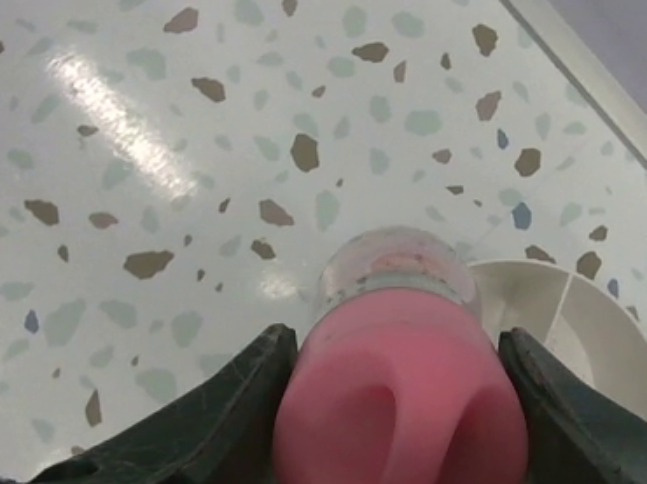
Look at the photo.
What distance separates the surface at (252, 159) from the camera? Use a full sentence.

The distance from the camera to the surface at (252, 159) comes out to 0.384 meters.

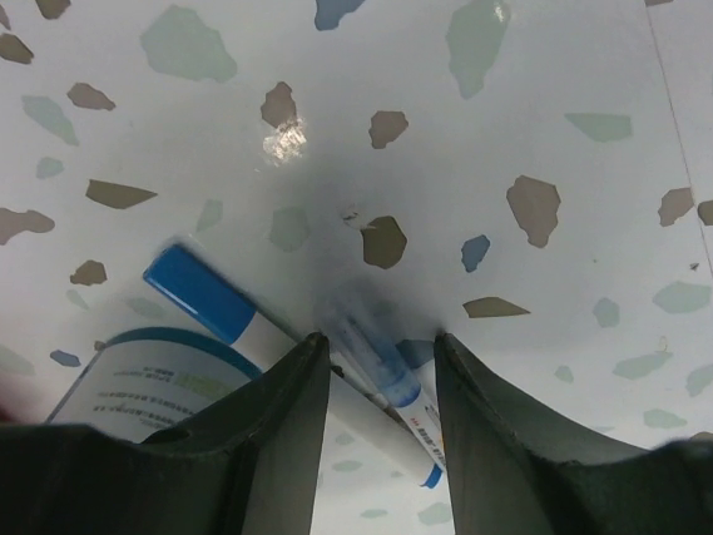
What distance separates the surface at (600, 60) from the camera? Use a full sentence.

The distance from the camera to the surface at (600, 60) comes out to 0.100 meters.

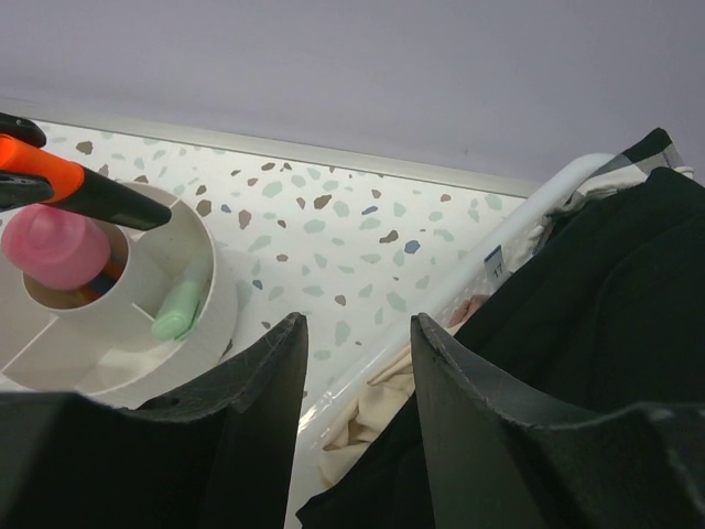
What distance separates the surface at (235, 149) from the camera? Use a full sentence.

The distance from the camera to the surface at (235, 149) comes out to 0.448 meters.

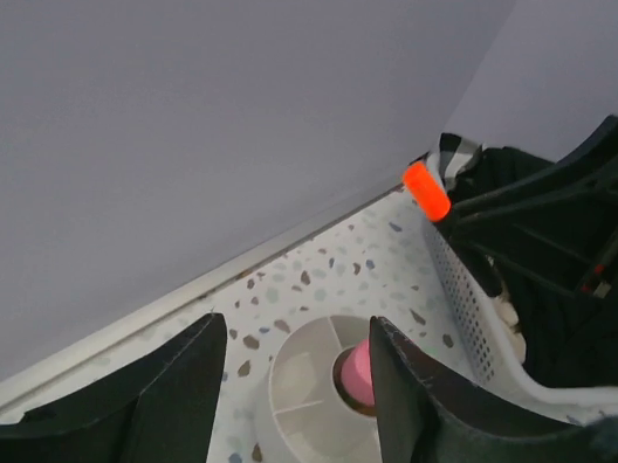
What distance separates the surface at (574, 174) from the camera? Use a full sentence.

The distance from the camera to the surface at (574, 174) comes out to 0.283 meters.

